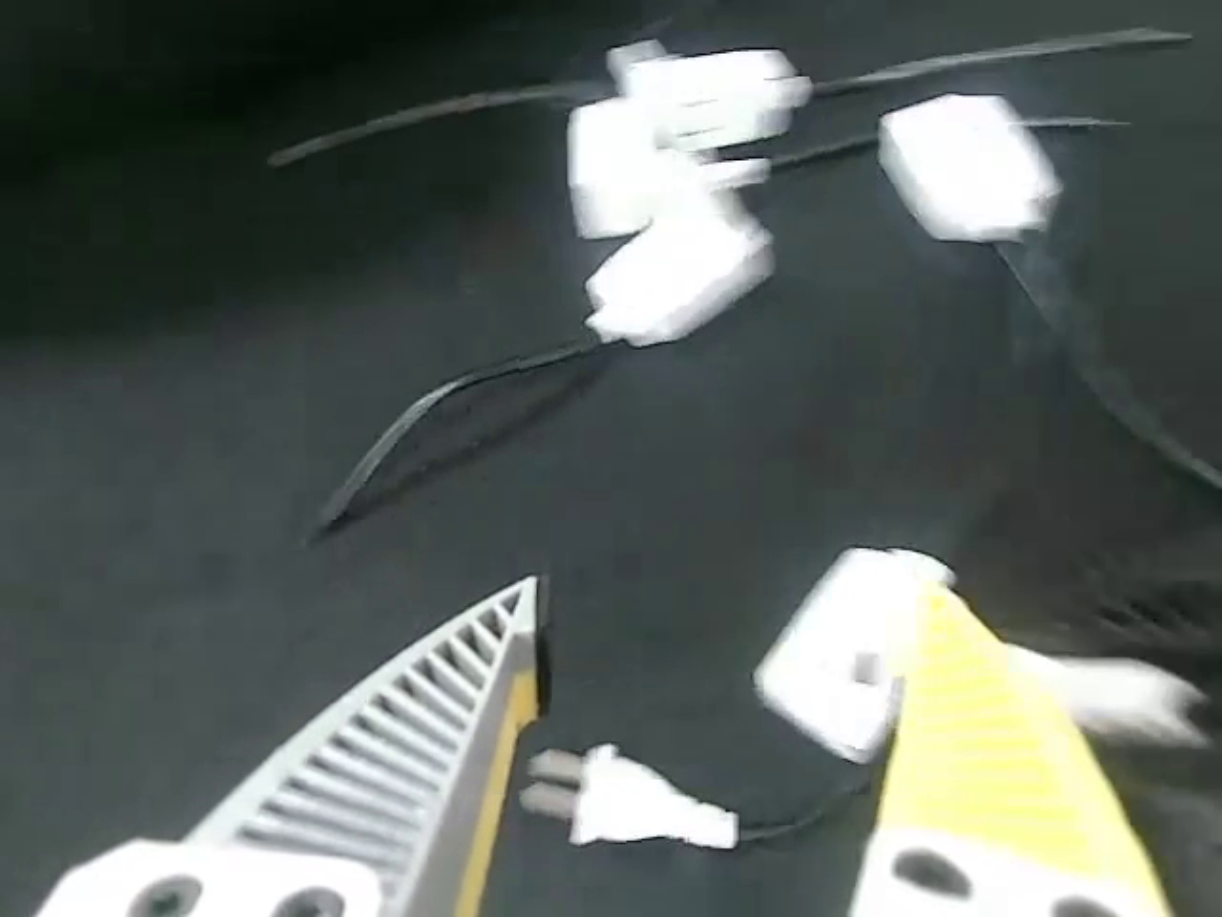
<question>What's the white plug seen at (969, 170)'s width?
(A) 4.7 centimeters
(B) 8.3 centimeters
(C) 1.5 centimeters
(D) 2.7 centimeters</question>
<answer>(A)</answer>
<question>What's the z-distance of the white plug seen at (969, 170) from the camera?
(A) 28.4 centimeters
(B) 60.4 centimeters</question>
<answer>(A)</answer>
